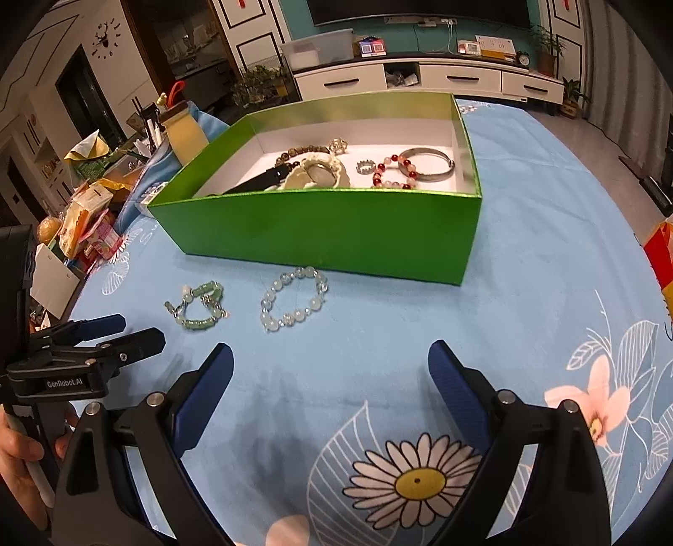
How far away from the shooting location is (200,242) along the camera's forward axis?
8.57 inches

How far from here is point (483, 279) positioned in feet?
0.516

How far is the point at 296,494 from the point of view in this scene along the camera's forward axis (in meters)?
0.103

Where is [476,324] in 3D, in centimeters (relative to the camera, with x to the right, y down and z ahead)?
(8.9, 3.1, 14.1)

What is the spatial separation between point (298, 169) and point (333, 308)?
0.150 metres

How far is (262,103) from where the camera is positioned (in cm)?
156.5

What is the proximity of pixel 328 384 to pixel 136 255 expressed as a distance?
325 mm

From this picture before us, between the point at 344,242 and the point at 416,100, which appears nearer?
the point at 344,242

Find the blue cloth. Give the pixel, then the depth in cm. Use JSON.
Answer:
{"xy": [526, 235], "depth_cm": 16.8}

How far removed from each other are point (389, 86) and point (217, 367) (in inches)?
74.54

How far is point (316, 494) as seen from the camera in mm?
102

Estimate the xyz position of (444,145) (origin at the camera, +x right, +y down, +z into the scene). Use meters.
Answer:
(0.133, -0.153, 0.261)

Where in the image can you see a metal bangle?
[427, 166]

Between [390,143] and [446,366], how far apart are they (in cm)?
27.7

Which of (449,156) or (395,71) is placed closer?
(449,156)

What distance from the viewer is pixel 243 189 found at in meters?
0.266

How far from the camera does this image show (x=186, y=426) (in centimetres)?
6.4

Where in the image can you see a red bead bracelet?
(393, 172)

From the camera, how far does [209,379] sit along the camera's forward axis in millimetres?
87

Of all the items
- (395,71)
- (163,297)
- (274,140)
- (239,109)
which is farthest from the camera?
(239,109)

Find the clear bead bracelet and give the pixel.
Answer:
(292,305)

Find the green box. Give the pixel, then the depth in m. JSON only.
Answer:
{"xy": [337, 223], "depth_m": 0.147}
